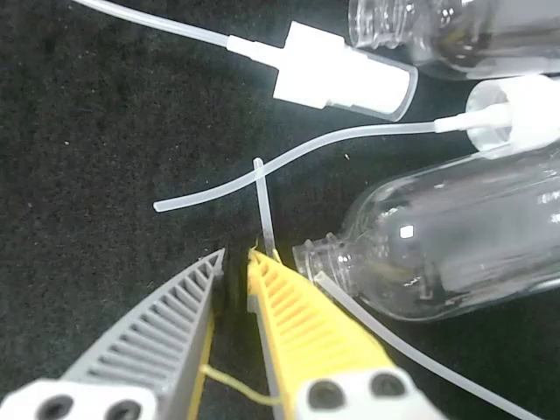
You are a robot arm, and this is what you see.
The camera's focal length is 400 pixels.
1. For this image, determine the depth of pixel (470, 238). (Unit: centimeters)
10.9 centimeters
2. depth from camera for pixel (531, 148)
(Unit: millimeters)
116 millimeters
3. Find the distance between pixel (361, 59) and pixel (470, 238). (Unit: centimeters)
6.3 centimeters
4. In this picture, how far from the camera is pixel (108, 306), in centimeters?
13.6 centimeters
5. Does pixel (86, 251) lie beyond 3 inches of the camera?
yes
